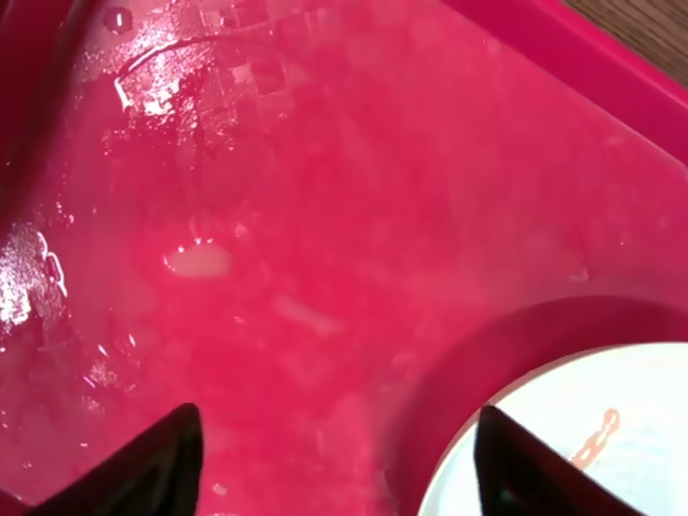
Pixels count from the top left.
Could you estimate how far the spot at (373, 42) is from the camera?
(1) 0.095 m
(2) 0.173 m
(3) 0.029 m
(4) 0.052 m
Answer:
(2)
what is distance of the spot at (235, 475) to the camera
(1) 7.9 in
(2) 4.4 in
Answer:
(1)
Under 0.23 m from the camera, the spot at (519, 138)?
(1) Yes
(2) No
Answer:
(1)
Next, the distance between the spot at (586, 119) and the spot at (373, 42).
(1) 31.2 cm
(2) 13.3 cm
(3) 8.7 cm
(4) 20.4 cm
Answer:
(3)
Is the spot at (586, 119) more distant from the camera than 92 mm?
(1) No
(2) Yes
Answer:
(2)
